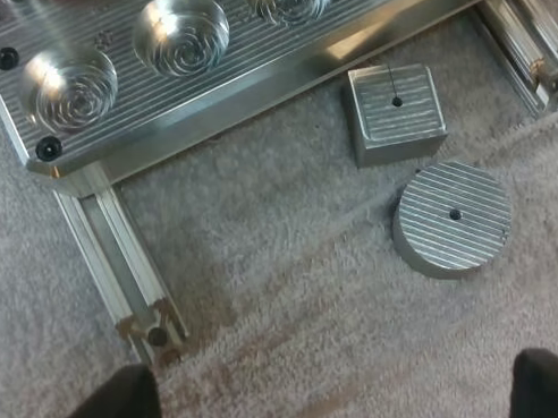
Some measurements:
If this photo were cropped to just its left half, would most of the round grey disc survive the crop?
=> no
With sorted(objs, key=lambda o: -o.x), would the round grey disc appear after or before a detection at the image's centre column?
=> before
After mirroring the image left-to-right, which would appear higher, the grey square block at pixel x=392, y=109 or the round grey disc?
=> the grey square block
